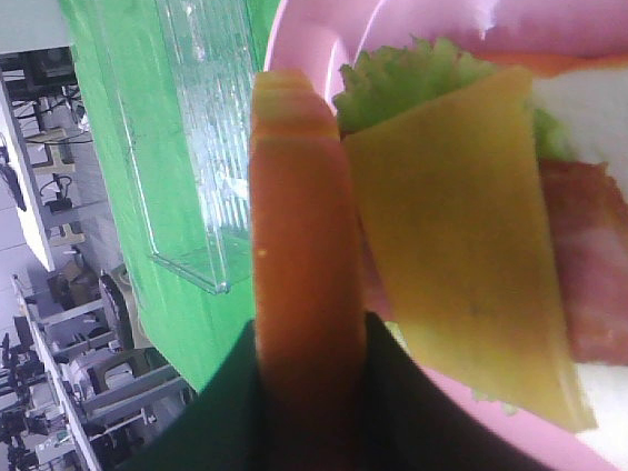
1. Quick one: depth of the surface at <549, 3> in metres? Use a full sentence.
The scene depth at the surface at <549, 3> is 0.148 m.
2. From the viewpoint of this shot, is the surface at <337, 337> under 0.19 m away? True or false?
True
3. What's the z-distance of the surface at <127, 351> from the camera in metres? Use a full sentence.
The surface at <127, 351> is at a depth of 4.478 m.
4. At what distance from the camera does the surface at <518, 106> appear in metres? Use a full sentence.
In camera coordinates, the surface at <518, 106> has a depth of 0.131 m.
